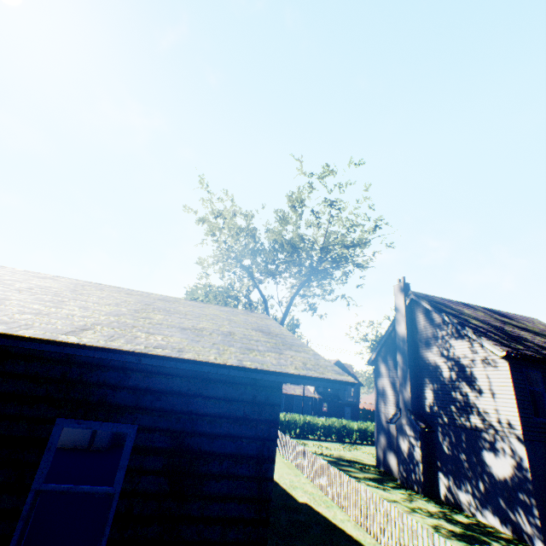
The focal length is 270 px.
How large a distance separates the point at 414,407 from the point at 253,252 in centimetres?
1623

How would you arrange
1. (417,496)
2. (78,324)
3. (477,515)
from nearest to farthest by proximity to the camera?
(78,324) → (477,515) → (417,496)

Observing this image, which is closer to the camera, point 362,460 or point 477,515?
point 477,515

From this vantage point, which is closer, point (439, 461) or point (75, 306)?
point (75, 306)

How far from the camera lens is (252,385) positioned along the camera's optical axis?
4477mm

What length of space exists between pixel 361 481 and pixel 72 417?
55.5 feet

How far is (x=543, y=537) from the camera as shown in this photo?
991 cm

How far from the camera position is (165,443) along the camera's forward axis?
3.91 metres

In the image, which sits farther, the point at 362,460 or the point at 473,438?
the point at 362,460

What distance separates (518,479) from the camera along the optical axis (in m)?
11.0

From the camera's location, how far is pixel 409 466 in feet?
50.9

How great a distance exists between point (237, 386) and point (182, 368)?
1494 mm

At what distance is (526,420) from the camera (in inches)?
451

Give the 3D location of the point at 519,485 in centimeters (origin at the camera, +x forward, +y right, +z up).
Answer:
(1086, 982, -847)

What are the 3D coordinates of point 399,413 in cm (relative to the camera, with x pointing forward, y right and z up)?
(1689, 784, -868)

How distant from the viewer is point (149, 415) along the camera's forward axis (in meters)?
3.98

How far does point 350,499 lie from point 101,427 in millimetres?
11103

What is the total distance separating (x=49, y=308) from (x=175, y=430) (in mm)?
2697

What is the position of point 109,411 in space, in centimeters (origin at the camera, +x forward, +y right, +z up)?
(387, -232, -197)

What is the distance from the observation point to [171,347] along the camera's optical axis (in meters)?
3.43

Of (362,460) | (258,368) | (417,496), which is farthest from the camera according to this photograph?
(362,460)

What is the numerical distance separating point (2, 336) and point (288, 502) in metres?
12.7

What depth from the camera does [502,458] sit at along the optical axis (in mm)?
11656
